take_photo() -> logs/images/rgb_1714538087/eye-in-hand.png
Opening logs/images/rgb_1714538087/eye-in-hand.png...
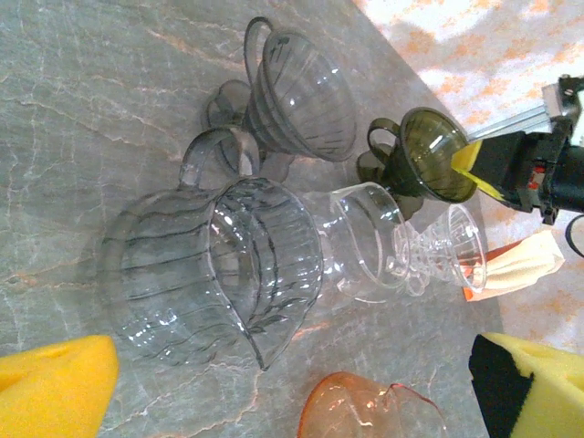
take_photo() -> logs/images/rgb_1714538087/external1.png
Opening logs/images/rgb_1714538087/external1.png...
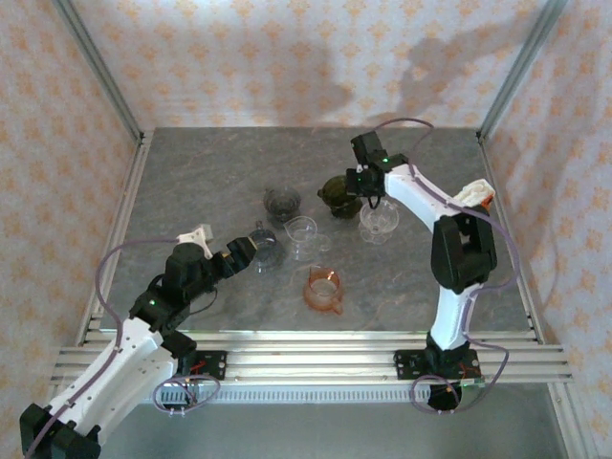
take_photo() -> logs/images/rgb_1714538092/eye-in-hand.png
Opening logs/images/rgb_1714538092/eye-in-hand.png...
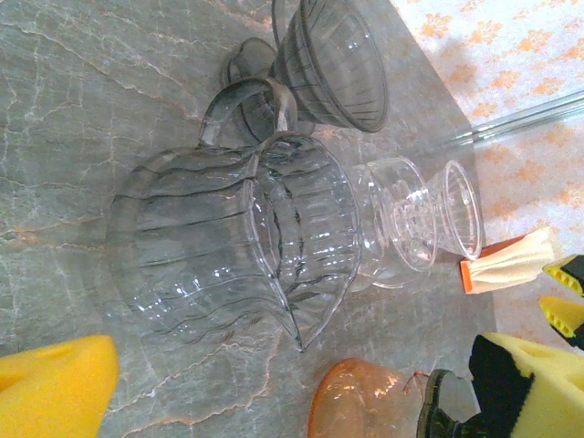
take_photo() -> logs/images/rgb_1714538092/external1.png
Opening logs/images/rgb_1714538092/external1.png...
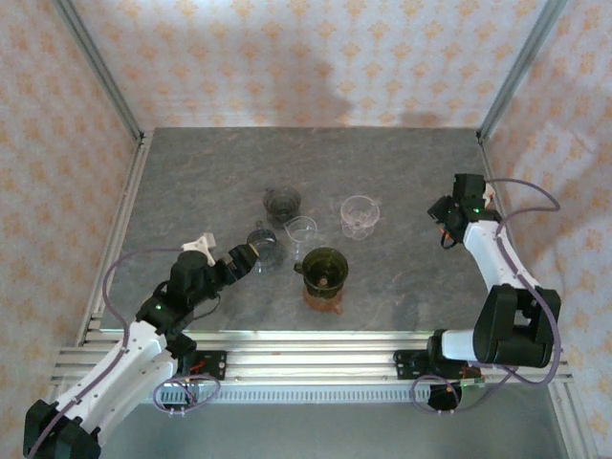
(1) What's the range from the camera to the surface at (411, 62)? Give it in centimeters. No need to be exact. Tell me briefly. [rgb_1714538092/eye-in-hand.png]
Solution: About 60 cm from the camera.
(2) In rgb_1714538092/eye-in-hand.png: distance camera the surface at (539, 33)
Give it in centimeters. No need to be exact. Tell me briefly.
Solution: Looks like 63 cm.
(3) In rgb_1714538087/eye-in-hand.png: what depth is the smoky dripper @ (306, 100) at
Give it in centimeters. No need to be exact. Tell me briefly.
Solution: I'd estimate 31 cm.
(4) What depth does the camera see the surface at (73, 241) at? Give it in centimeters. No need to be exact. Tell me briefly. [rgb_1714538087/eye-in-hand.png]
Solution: Around 20 cm.
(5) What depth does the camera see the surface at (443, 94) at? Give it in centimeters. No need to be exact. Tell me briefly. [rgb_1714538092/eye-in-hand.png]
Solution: Estimated at 72 cm.
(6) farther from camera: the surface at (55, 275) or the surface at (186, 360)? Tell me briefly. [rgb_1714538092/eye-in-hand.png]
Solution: Probably the surface at (186, 360).
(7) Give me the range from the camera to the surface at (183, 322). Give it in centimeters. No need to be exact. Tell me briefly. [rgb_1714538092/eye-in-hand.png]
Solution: Approximately 17 cm.
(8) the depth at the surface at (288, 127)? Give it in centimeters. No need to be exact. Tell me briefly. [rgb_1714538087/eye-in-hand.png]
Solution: It's about 23 cm away.
